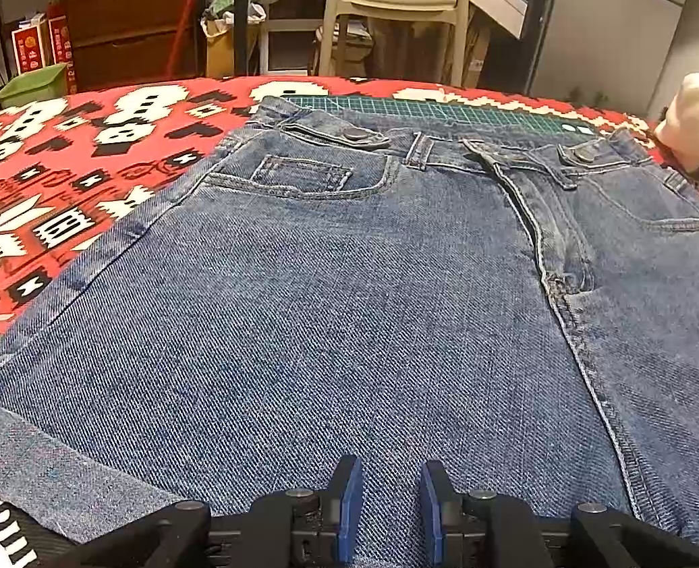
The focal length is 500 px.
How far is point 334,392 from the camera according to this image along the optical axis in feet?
0.619

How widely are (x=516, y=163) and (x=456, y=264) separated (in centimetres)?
12.2

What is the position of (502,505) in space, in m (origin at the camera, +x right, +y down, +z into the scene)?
(0.031, 0.045, 0.092)

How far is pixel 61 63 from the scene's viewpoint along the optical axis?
143.6 cm

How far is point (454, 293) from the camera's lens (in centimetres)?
22.9

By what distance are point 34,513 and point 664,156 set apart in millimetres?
561

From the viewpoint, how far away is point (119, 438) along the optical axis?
168 mm

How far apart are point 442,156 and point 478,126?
0.283 feet

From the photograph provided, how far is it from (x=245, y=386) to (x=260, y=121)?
0.752ft

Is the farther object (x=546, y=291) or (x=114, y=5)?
(x=114, y=5)

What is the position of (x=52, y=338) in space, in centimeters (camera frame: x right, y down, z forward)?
(-13.7, 2.0, 20.1)

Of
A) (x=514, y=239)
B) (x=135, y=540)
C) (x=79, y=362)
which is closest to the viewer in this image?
(x=135, y=540)

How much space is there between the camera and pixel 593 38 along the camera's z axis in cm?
141.8

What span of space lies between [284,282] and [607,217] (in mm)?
210

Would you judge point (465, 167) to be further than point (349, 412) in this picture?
Yes

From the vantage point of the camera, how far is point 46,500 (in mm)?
144

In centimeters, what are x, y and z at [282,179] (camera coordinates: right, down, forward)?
(-4.1, -6.4, 29.7)

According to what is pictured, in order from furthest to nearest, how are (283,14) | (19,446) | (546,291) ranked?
(283,14) → (546,291) → (19,446)

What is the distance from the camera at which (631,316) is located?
0.223 metres

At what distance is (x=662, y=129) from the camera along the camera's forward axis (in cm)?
42.7

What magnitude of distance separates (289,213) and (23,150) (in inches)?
10.97

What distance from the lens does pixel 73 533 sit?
13.6cm

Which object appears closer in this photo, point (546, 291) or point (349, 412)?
point (349, 412)
